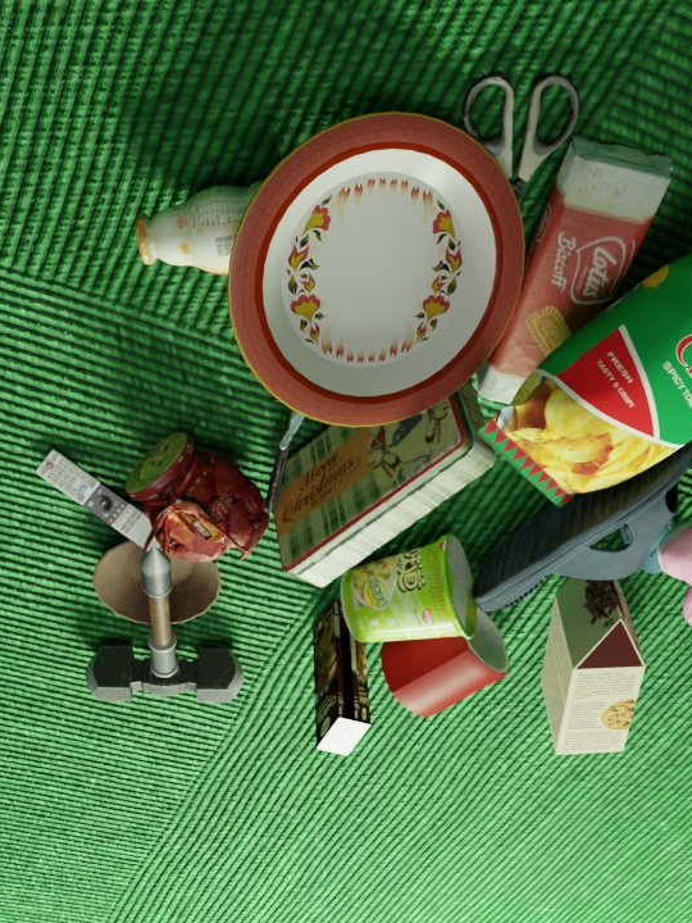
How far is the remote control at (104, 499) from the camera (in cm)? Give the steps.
Edges: (41, 462), (159, 546)
Actual size across the view ≈ 12.5 cm
Size in the image = √((159 - 41)² + (546 - 462)²) = 145 px
Focal length ≈ 1180 px
Distance from the camera = focal length · actual size / size in the image = 1180 · 12.5 / 145 = 101.7 cm
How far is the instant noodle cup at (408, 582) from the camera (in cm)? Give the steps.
Edges: (340, 589), (472, 589)
Actual size across the view ≈ 12.3 cm
Size in the image = 472 - 340 = 132 px
Distance from the camera = focal length · actual size / size in the image = 1180 · 12.3 / 132 = 110.0 cm
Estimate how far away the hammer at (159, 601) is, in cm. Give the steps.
Edges: (128, 541), (128, 701)
Actual size across the view ≈ 14.4 cm
Size in the image = 701 - 541 = 160 px
Distance from the camera = focal length · actual size / size in the image = 1180 · 14.4 / 160 = 106.2 cm
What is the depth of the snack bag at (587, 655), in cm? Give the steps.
Edges: (593, 580), (593, 753)
Actual size across the view ≈ 17.1 cm
Size in the image = 753 - 580 = 173 px
Distance from the camera = focal length · actual size / size in the image = 1180 · 17.1 / 173 = 116.6 cm
